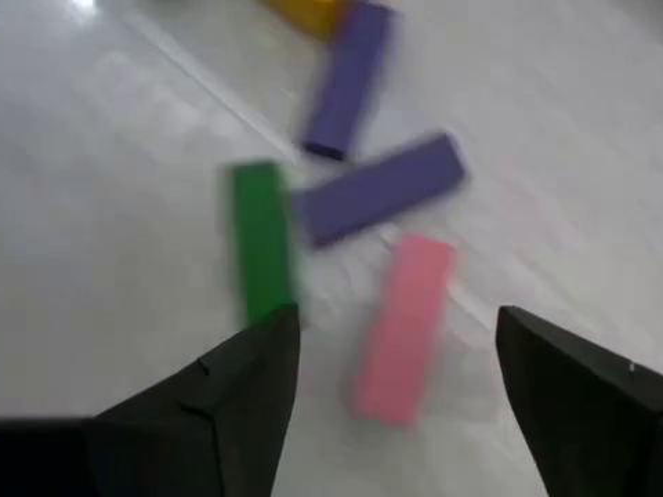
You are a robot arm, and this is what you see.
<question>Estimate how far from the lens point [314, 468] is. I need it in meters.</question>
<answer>0.191</answer>
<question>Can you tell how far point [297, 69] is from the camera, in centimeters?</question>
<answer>22.8</answer>
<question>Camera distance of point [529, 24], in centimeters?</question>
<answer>22.1</answer>
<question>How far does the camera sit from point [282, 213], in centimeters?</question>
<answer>19.8</answer>
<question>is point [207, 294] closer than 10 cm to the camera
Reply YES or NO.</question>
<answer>NO</answer>
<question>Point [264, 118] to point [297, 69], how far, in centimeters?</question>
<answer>3.0</answer>
